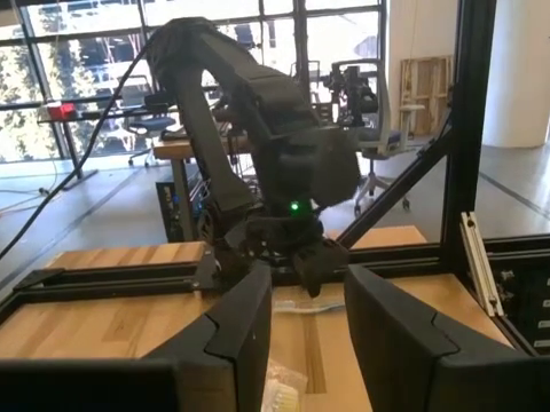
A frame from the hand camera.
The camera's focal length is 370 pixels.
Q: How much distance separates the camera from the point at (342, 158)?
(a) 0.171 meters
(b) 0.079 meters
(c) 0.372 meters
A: c
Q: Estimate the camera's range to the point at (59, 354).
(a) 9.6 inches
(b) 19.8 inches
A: b
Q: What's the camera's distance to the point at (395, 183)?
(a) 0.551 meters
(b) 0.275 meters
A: a
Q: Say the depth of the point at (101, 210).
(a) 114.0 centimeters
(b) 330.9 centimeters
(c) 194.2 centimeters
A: b
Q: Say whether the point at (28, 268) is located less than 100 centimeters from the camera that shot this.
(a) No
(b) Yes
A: a
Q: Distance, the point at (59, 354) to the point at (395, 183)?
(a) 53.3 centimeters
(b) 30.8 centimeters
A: a
